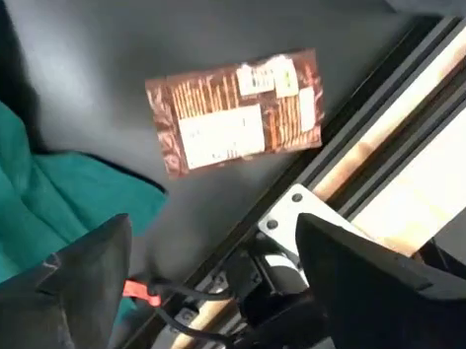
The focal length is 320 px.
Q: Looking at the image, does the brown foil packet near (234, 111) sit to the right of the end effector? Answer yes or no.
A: Yes.
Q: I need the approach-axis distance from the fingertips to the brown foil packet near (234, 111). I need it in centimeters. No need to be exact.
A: 15
